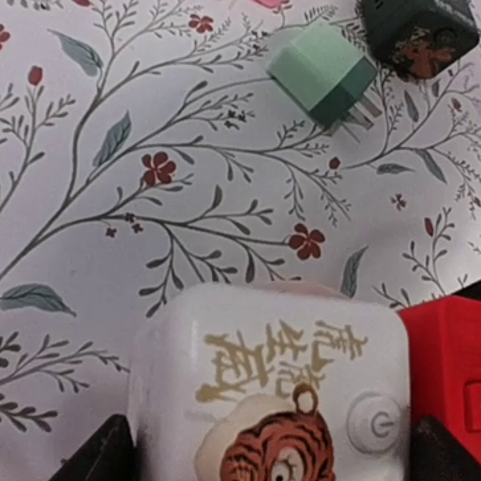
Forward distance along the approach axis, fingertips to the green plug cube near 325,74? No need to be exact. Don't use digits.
Sixteen centimetres.
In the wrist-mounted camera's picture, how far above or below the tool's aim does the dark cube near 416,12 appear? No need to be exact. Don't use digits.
Up: nine centimetres.
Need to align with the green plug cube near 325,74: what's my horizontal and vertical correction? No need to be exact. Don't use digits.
Right: three centimetres / up: six centimetres.
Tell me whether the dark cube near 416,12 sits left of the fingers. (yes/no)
No.
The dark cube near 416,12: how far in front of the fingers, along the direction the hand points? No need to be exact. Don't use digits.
Twenty centimetres.
